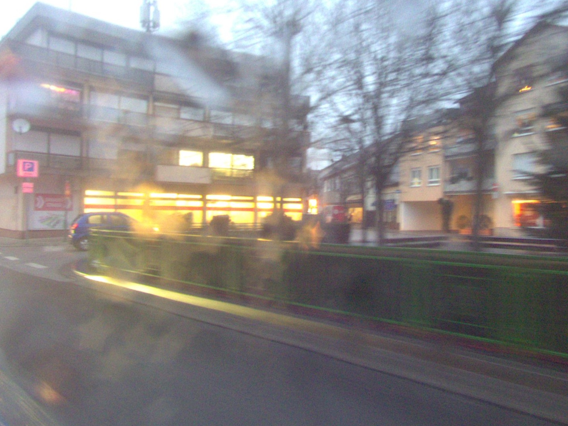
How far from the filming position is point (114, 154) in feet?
86.0

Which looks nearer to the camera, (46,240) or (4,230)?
(46,240)

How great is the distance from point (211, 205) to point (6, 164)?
1139 centimetres

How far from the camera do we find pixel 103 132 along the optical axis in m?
25.8

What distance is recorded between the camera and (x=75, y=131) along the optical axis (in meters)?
24.7

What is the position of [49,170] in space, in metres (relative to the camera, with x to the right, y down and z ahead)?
(-13.04, -2.31, 22.52)

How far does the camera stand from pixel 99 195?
2590cm

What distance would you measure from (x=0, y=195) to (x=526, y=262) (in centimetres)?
3091

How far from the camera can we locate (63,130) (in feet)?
80.0

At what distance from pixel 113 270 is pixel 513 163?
25.2 meters

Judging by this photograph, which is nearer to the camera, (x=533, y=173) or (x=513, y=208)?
(x=533, y=173)

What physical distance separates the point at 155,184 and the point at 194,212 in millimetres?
3313

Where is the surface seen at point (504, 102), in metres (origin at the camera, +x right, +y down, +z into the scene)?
(3.73, -1.83, 6.65)

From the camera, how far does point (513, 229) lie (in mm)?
25674

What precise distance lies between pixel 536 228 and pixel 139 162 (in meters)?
25.6

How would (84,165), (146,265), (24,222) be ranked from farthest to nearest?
1. (84,165)
2. (24,222)
3. (146,265)

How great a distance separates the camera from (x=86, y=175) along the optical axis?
77.7 feet

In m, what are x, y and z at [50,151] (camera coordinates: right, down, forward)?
(-13.83, -3.59, 24.00)

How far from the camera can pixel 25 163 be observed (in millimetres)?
20031

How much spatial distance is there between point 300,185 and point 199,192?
25.9 ft

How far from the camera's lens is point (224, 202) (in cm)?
2999

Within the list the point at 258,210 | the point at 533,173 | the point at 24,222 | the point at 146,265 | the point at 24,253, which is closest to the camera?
the point at 146,265

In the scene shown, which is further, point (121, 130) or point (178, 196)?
point (178, 196)
